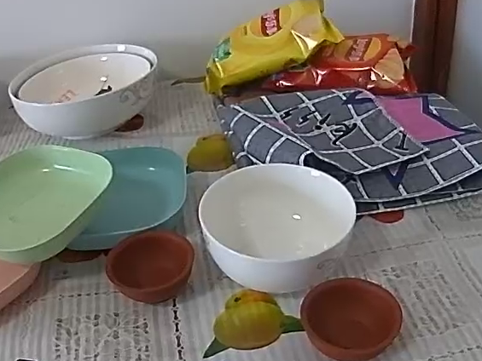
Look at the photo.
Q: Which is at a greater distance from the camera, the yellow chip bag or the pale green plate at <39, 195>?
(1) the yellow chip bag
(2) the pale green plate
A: 1
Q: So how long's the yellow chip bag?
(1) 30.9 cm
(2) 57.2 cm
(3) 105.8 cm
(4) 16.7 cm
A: 4
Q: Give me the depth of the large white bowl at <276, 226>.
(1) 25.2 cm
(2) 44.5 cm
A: 2
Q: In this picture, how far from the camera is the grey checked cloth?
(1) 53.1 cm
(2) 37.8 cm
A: 1
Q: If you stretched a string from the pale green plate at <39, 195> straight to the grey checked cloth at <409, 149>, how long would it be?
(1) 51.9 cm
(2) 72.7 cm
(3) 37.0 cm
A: 3
